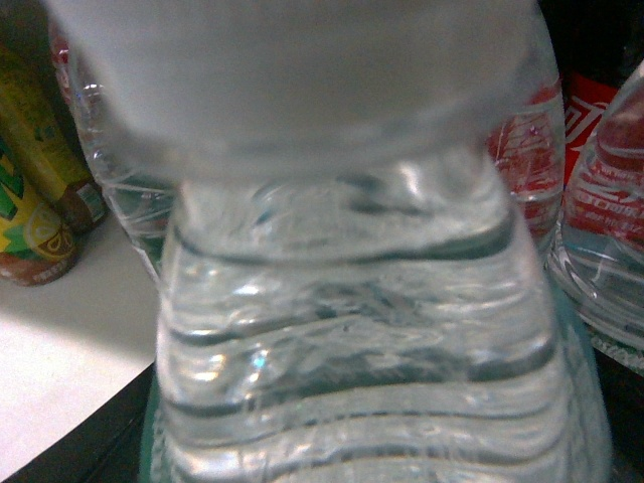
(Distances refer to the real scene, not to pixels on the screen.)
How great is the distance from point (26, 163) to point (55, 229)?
0.189 feet

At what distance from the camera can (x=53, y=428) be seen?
242mm

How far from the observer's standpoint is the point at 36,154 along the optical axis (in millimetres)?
329

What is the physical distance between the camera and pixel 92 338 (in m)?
0.293

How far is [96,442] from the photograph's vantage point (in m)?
0.067

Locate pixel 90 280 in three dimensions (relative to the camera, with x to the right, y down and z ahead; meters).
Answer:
(-0.206, 0.024, 0.341)

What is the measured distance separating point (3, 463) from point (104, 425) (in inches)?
9.28

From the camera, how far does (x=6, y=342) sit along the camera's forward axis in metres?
0.300

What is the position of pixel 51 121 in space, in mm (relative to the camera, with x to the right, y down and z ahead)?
(-239, -113, 341)

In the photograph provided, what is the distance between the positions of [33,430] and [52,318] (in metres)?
0.097

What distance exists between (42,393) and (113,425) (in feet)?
0.827

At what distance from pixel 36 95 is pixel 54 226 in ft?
0.358

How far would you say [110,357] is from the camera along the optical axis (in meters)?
0.279

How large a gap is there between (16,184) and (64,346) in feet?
0.423

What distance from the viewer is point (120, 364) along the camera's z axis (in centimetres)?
27.3

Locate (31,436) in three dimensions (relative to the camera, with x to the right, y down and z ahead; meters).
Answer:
(-0.180, 0.111, 0.240)

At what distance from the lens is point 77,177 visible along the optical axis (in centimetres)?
36.7

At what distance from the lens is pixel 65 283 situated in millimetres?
343
